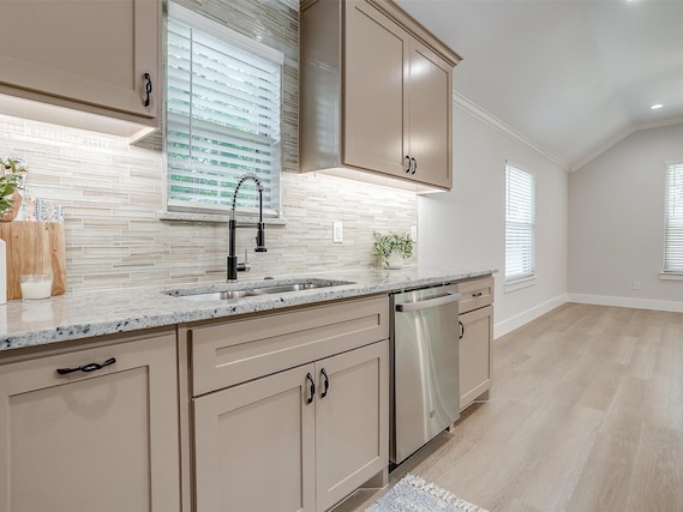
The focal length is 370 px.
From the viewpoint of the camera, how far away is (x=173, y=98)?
65.5 inches

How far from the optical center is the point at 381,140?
2102mm

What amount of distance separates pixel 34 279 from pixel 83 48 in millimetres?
714

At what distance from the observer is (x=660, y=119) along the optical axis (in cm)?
551

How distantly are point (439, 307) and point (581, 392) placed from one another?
1.69 m

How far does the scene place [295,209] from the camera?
6.92ft

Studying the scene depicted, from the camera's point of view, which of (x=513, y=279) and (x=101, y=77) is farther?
(x=513, y=279)

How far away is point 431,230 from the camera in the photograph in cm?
315

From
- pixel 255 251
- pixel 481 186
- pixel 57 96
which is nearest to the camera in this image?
pixel 57 96

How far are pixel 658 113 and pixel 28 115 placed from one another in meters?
7.09

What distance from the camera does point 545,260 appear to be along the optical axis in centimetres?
569

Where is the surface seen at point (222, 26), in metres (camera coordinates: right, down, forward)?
(-0.55, -1.07, 1.78)

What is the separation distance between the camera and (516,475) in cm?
180

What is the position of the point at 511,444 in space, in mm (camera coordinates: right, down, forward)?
(961, 1060, 2072)

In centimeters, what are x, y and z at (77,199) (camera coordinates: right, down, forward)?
(-95, -20, 139)

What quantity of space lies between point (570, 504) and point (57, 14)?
2571 millimetres

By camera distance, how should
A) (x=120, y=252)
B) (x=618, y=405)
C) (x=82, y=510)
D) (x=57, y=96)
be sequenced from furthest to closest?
(x=618, y=405) > (x=120, y=252) > (x=57, y=96) > (x=82, y=510)

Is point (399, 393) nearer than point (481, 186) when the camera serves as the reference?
Yes

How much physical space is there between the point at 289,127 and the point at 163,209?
0.84 meters

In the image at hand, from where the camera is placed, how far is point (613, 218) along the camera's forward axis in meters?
6.14

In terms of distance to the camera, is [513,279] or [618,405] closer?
[618,405]

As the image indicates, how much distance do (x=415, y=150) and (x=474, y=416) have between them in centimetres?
176

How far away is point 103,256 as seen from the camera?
4.74 feet
